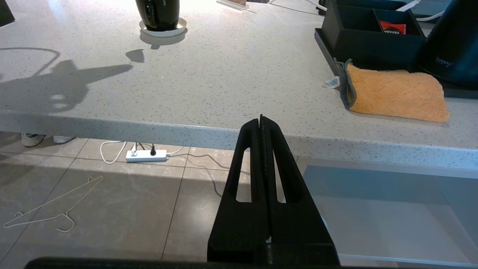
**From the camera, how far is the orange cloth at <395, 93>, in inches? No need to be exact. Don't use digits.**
Fourteen inches

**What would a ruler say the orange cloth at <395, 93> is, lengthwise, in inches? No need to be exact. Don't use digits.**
Six inches

